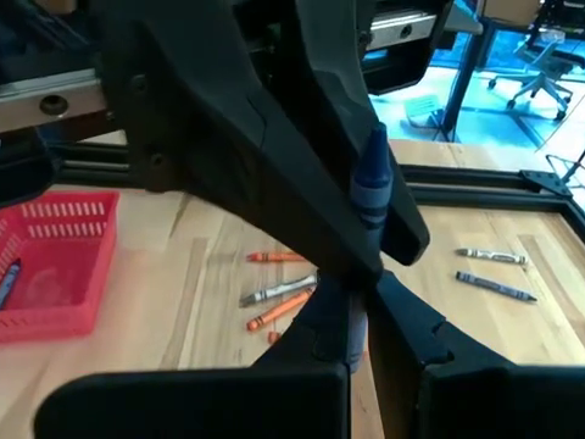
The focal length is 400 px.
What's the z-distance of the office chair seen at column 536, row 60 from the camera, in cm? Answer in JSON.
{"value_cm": 282.6}
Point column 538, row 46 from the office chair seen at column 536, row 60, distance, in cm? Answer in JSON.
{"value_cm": 9.5}
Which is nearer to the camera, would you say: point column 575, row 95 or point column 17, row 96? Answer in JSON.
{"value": "point column 17, row 96"}
